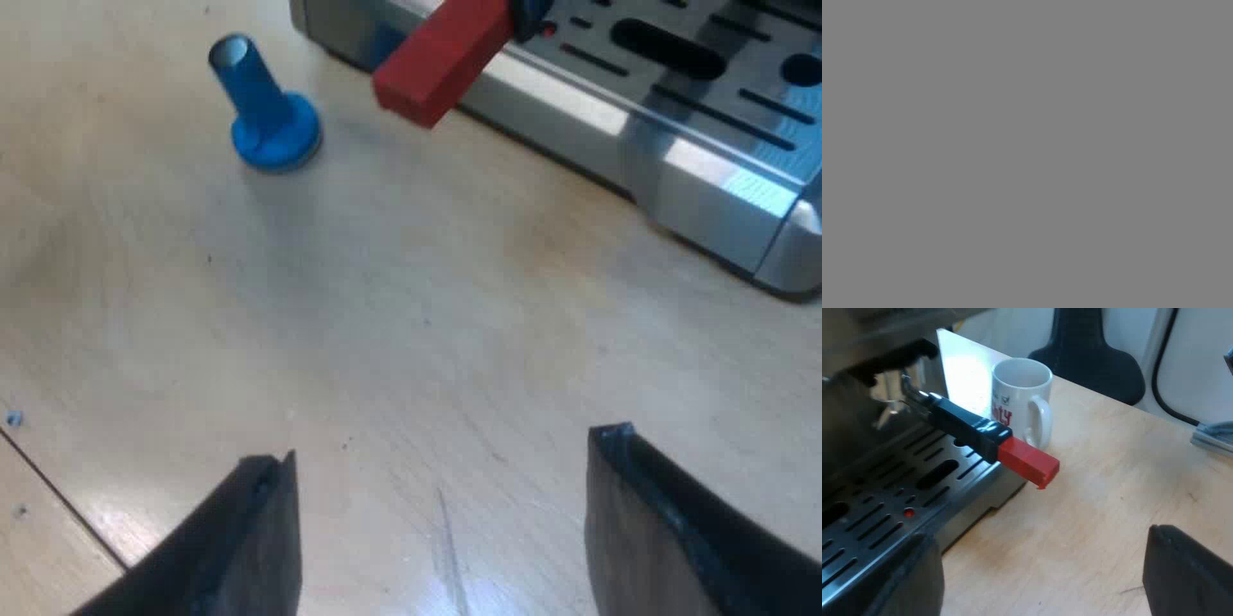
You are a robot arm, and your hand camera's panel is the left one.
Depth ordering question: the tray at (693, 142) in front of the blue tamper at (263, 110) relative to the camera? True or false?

true

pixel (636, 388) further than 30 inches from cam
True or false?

false

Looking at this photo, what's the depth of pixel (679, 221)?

35.9 centimetres

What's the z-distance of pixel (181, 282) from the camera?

42.8 centimetres

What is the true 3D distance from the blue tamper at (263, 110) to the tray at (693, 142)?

21.9 centimetres

